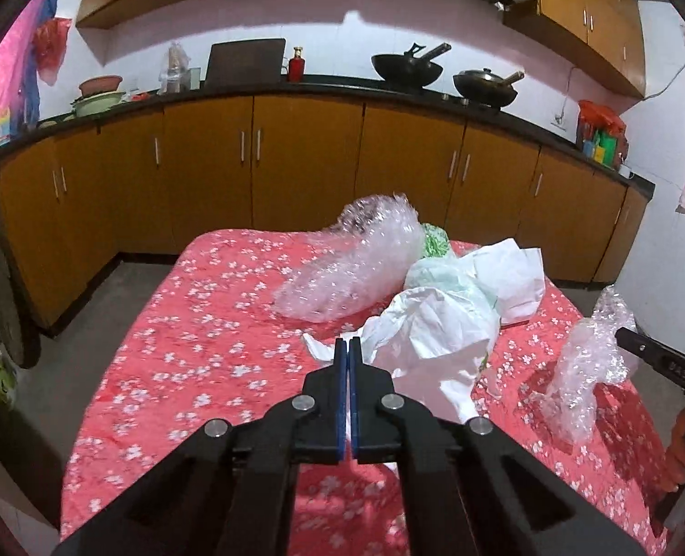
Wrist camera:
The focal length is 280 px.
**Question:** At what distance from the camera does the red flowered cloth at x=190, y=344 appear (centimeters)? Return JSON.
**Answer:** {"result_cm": 21.0}

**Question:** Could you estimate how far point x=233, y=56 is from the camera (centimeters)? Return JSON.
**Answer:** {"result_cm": 104.1}

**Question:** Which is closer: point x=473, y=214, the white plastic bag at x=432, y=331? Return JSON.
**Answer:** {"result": "white plastic bag at x=432, y=331"}

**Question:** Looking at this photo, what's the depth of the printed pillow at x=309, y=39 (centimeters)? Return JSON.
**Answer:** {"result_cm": null}

